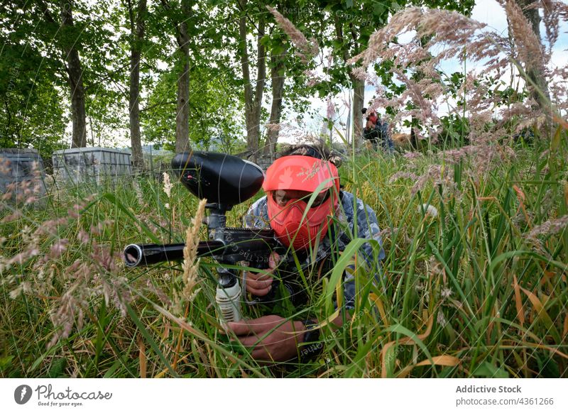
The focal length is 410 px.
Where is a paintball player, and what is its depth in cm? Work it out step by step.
Position in the image: (304, 243)
Opposite edges: (278, 360), (325, 149)
Size in the image = √((325 − 278)² + (360 − 149)²) = 216 px
Real size ≈ 59.4 cm
Depth = focal length × real size / size in the image = 410 × 59.4 / 216 = 112.8 cm
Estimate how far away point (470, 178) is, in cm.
83.3
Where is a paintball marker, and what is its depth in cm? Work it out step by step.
Position in the image: (222, 238)
Opposite edges: (216, 153), (222, 319)
Size in the image = √((222 − 216)² + (319 − 153)²) = 166 px
Real size ≈ 43.7 cm
Depth = focal length × real size / size in the image = 410 × 43.7 / 166 = 107.9 cm
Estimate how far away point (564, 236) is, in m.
0.766
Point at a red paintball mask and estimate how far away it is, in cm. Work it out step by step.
Position in the image: (297, 210)
Opposite edges: (298, 249), (303, 155)
Size in the image = √((303 − 298)² + (249 − 155)²) = 94 px
Real size ≈ 26.0 cm
Depth = focal length × real size / size in the image = 410 × 26.0 / 94 = 113.4 cm
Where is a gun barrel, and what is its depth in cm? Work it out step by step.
Position in the image: (163, 252)
Opposite edges: (122, 257), (224, 245)
Size in the image = √((224 − 122)² + (257 − 245)²) = 103 px
Real size ≈ 19.0 cm
Depth = focal length × real size / size in the image = 410 × 19.0 / 103 = 75.6 cm
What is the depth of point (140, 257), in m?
0.730
